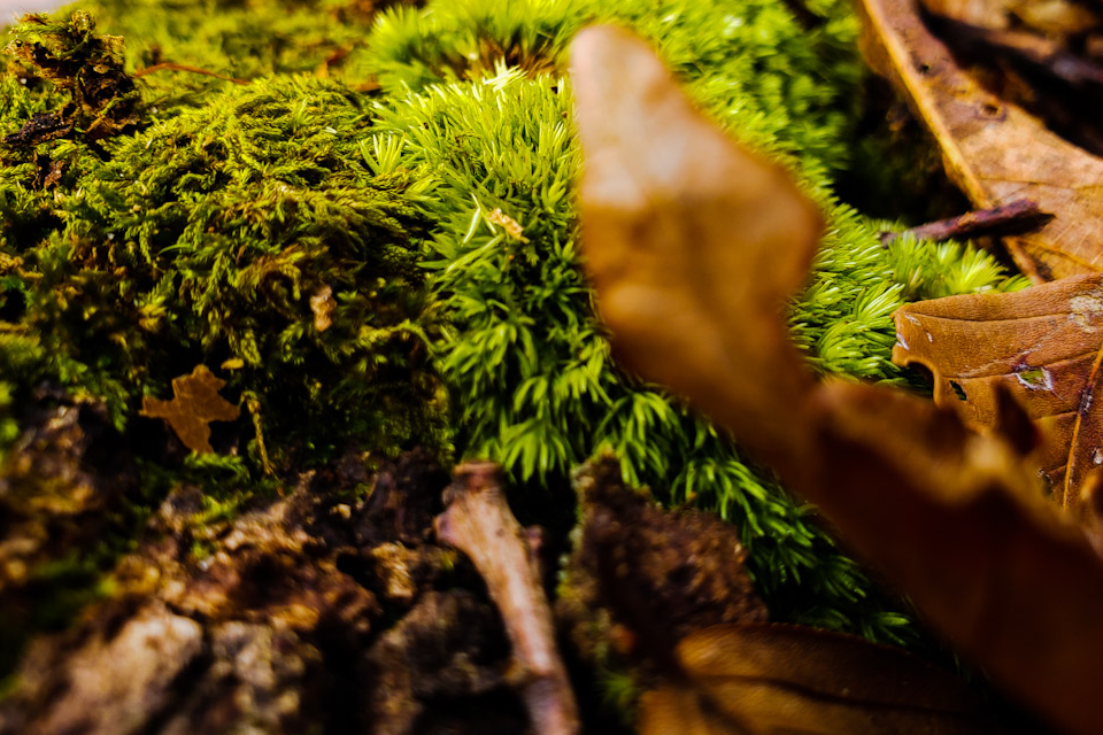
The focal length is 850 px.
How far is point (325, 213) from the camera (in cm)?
8.1
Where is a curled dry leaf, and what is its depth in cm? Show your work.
Pixel: (710, 224)
Edge pixels: (591, 29), (774, 401)
Size in the image = sqrt((774 - 591)^2 + (401 - 29)^2) = 415 px
Real size: about 3.0 cm
Depth = focal length * real size / size in the image = 850 * 3.0 / 415 = 6.1 cm
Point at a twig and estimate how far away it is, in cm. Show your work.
Pixel: (979, 223)
Edge pixels: (881, 238), (1053, 215)
Size in the image = sqrt((1053 - 881)^2 + (238 - 215)^2) = 174 px
Real size: about 2.2 cm
Depth = focal length * real size / size in the image = 850 * 2.2 / 174 = 10.7 cm
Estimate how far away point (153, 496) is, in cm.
7.3
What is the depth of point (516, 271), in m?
0.082
